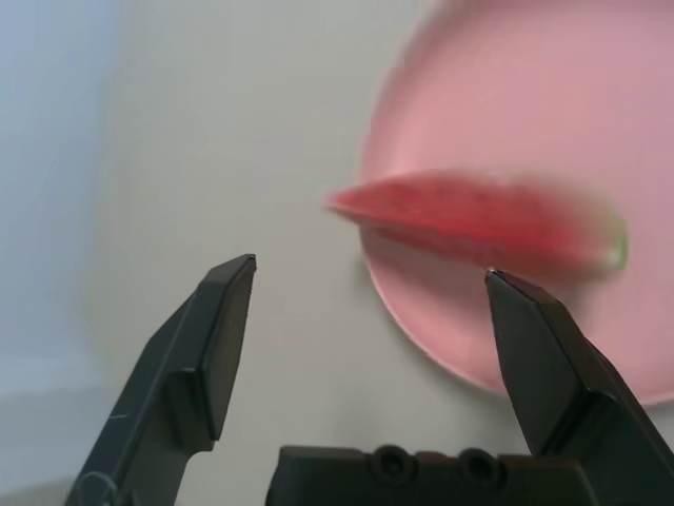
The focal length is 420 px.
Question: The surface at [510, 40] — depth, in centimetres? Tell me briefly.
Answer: About 17.7cm.

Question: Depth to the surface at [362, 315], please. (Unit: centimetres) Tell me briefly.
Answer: Estimated at 23.0cm.

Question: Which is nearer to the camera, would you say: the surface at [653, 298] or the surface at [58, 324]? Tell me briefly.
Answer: The surface at [653, 298].

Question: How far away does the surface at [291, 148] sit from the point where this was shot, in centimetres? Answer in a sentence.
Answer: It's about 28.3cm away.

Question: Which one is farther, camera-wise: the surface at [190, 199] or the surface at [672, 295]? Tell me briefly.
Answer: The surface at [190, 199], I'd say.

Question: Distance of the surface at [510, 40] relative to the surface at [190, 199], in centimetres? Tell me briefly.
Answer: Straight line: 29.9cm.

